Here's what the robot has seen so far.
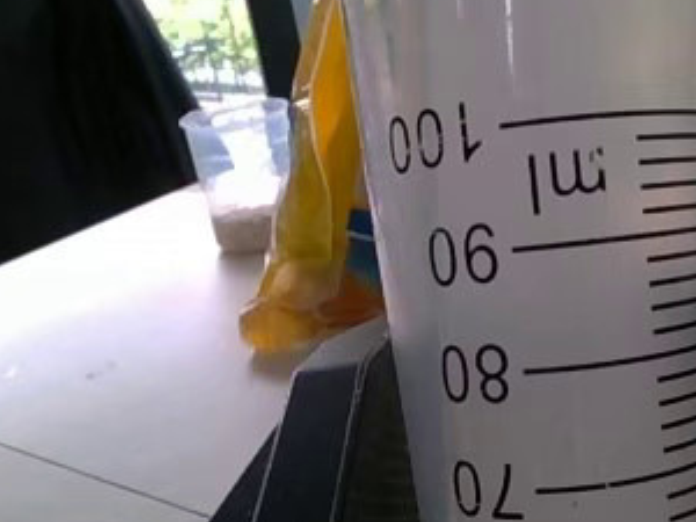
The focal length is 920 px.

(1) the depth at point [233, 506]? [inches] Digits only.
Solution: 2.8
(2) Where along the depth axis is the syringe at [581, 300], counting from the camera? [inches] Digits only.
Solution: 2.9
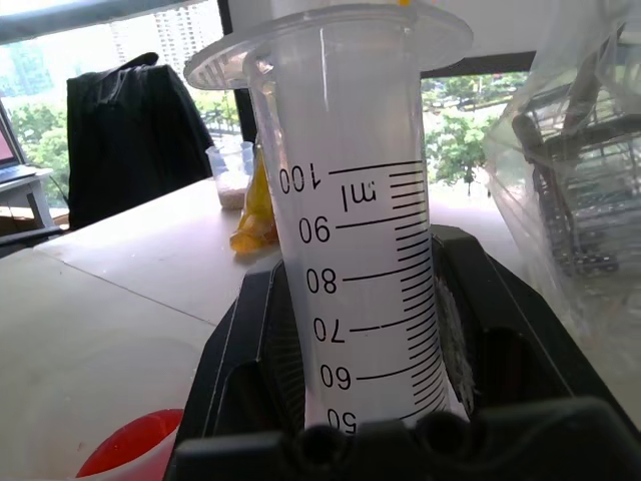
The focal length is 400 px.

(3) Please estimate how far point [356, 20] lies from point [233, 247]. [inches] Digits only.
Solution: 19.2
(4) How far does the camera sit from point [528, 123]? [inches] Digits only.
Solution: 11.0
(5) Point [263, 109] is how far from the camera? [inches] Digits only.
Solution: 3.1
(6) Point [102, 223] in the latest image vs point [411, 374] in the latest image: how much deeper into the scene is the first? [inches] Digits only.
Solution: 23.6
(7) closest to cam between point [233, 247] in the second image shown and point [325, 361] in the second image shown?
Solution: point [325, 361] in the second image shown
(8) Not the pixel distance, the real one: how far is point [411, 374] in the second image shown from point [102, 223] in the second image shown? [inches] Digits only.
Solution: 28.2
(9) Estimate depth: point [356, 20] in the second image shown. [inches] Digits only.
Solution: 2.8
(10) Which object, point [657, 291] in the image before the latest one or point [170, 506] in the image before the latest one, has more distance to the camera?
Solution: point [170, 506] in the image before the latest one
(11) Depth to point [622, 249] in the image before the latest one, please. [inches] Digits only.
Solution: 2.9
